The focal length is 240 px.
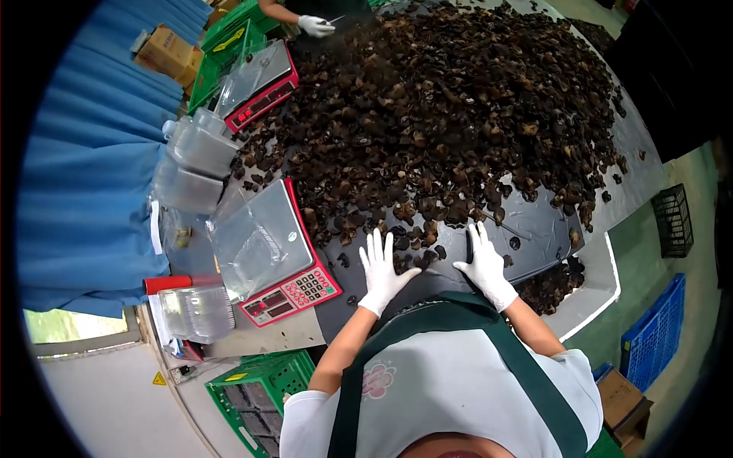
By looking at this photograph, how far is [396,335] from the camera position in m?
0.288

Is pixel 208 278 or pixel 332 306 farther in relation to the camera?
pixel 208 278

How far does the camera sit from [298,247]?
48.4cm

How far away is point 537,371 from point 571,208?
45.3 centimetres

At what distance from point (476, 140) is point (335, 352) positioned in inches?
21.45

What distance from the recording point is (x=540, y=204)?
466mm

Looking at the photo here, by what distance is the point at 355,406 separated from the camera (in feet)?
0.685

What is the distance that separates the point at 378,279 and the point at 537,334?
35.9cm

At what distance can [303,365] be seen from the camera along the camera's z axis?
68.0 centimetres

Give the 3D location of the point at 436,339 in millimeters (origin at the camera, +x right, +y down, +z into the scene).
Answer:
(75, 129, 261)

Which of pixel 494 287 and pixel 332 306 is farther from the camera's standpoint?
pixel 332 306

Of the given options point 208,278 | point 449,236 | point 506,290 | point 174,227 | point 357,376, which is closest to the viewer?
point 357,376

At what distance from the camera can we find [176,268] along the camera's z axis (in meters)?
0.772

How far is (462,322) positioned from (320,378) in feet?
0.895

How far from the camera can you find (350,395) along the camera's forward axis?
22.8 centimetres

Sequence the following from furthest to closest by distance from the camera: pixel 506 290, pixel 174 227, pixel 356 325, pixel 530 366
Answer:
pixel 174 227, pixel 356 325, pixel 506 290, pixel 530 366

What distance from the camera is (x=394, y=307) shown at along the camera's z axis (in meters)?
0.510

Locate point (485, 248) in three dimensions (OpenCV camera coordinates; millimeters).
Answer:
(227, 28, 448)

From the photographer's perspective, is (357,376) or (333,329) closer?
(357,376)

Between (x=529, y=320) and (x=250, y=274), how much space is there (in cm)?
61.2

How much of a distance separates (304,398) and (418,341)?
0.624 ft

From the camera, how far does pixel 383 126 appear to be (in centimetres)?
50.7

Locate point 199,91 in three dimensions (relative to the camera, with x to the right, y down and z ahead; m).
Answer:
(-0.971, -0.794, 0.840)
